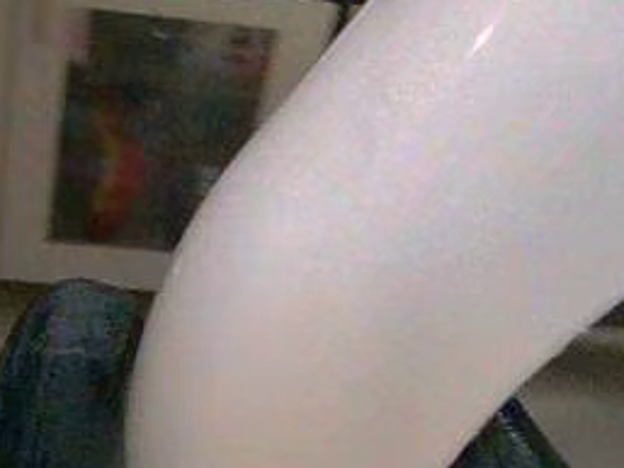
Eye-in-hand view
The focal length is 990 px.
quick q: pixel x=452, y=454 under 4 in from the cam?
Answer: yes
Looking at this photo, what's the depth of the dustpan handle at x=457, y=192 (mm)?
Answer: 59
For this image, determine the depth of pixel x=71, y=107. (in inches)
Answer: 40.6
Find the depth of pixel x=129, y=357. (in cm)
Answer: 7.2
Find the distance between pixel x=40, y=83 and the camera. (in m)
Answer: 1.004
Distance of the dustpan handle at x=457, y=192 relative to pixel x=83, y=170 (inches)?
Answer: 41.1
